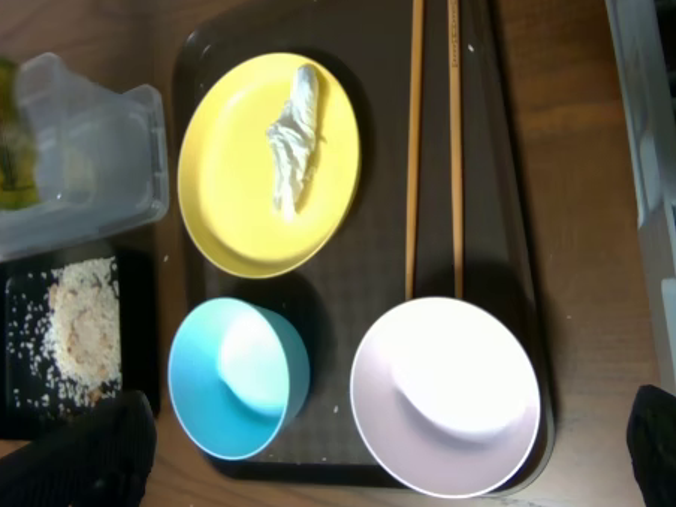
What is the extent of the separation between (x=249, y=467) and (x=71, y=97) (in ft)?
1.123

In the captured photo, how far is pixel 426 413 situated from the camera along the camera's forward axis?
0.334 meters

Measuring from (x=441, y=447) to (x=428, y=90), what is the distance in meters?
0.251

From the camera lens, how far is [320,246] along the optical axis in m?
0.371

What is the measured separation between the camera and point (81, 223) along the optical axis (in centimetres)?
48.6

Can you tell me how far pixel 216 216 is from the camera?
445 millimetres

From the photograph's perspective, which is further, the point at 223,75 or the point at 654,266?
the point at 223,75

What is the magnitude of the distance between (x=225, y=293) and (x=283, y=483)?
6.55 inches

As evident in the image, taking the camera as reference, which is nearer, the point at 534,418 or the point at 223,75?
the point at 534,418

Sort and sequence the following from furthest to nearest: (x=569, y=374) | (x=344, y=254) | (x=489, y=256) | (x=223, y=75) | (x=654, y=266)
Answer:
(x=223, y=75)
(x=344, y=254)
(x=489, y=256)
(x=569, y=374)
(x=654, y=266)

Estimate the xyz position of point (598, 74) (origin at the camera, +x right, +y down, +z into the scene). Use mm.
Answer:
(167, -115, 295)

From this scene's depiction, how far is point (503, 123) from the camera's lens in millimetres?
318

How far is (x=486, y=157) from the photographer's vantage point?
0.326 meters

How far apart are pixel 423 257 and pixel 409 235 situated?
0.77 inches

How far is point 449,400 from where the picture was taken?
32.6cm

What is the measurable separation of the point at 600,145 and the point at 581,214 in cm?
4.5

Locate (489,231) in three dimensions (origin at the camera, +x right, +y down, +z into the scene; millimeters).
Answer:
(103, -15, 321)

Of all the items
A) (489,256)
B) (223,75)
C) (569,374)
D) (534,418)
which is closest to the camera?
(534,418)

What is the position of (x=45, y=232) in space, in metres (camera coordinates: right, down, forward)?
(-0.286, -0.021, 0.503)

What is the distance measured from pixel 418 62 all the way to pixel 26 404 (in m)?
0.561

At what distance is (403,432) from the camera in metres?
0.326

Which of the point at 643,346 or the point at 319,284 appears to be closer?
the point at 643,346

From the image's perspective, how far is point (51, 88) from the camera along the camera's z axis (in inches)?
16.14
